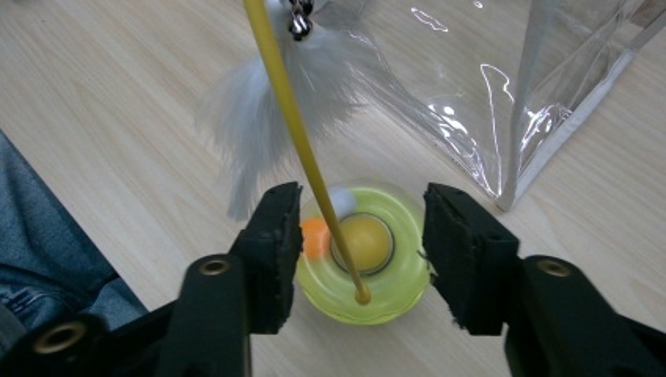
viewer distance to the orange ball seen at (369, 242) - 19.8 cm
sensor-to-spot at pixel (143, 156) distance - 27.5 cm
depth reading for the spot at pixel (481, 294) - 7.4 cm
